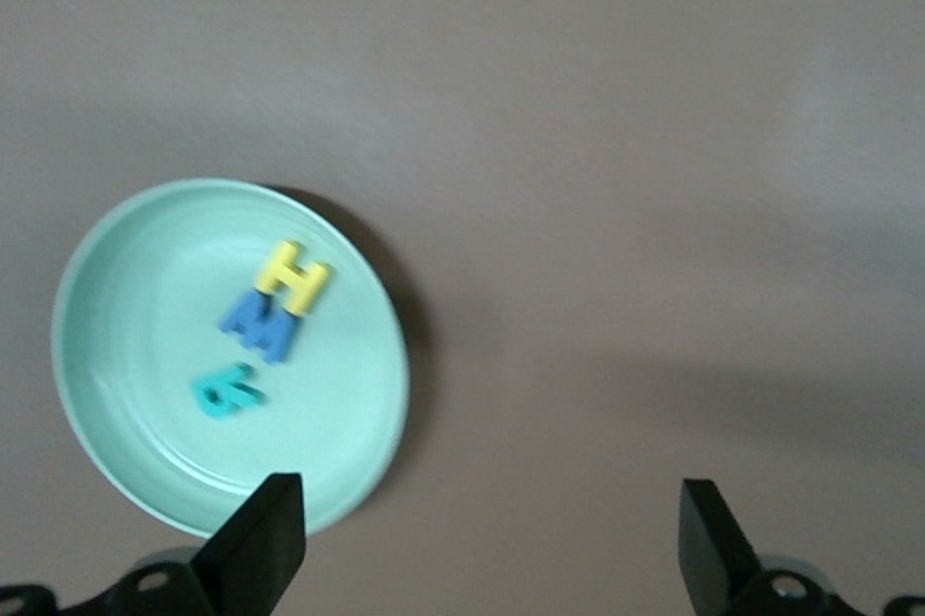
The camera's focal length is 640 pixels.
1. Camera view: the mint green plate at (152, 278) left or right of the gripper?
left
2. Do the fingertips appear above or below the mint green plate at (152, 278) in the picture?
below
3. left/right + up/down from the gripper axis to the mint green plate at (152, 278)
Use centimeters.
20.5 left, 3.9 up
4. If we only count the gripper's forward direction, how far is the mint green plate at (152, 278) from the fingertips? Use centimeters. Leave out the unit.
19.8
